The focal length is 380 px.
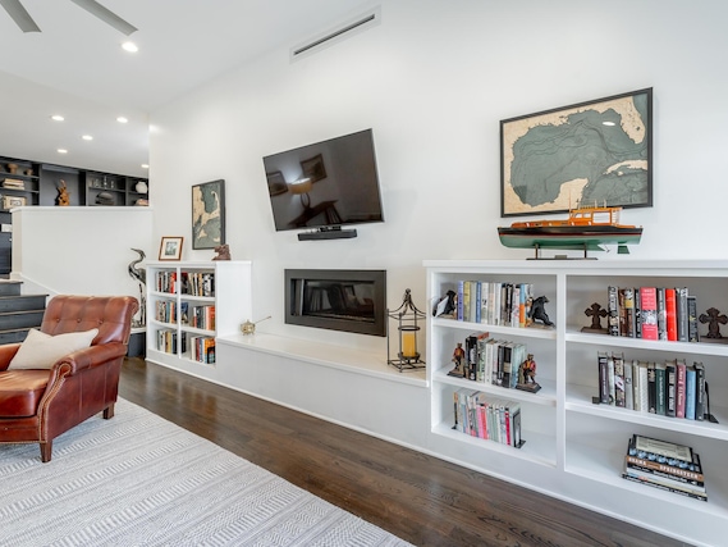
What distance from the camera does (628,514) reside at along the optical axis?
1.76 meters

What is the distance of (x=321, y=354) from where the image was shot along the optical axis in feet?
9.96

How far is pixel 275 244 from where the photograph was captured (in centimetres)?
376

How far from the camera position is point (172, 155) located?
4838 millimetres

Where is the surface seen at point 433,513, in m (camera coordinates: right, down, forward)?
(0.33, 1.13, 1.81)

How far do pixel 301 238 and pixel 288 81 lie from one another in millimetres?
1500

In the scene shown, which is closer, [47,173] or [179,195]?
[179,195]

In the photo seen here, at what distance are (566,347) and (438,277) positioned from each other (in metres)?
0.81

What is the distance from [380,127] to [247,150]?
1.65 m

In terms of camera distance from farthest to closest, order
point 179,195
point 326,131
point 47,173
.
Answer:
point 47,173 > point 179,195 > point 326,131

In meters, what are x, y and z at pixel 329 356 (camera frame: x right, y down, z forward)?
(-0.27, 0.64, 2.95)

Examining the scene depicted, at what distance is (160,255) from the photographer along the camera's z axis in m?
4.83

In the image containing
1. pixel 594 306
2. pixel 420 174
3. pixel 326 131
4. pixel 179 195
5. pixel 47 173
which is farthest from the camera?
pixel 47 173

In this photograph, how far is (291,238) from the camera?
3635 mm

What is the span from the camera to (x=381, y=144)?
296 cm

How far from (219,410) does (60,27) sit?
3552 mm

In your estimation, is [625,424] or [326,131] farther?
[326,131]

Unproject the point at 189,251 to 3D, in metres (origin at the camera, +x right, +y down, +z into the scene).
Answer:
(-2.14, -0.27, 4.68)

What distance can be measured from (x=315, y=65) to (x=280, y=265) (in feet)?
6.02

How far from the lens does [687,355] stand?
6.53ft

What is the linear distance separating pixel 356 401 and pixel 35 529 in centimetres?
174

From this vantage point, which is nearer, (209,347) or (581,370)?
(581,370)

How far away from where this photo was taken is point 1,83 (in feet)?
14.3
